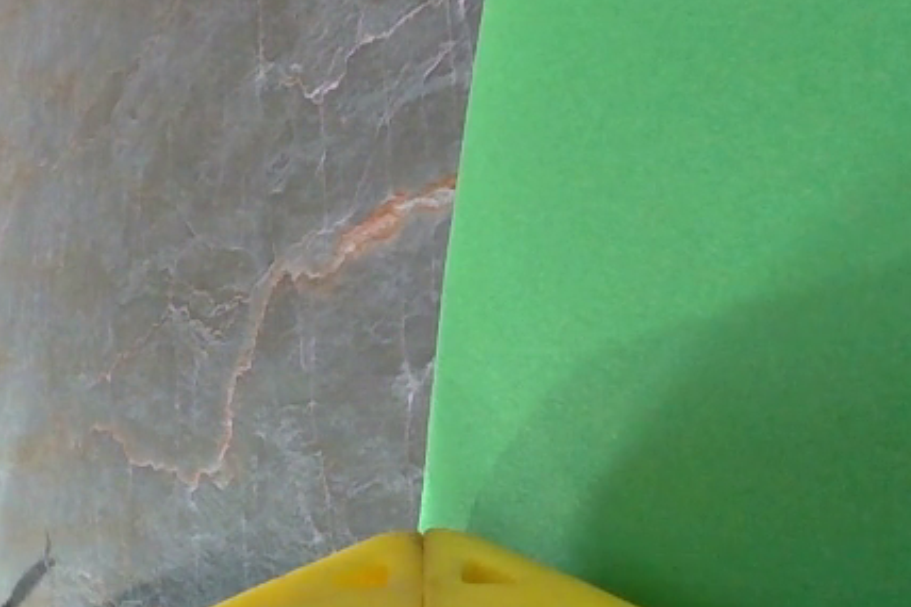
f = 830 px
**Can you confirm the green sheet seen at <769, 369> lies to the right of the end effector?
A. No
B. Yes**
B. Yes

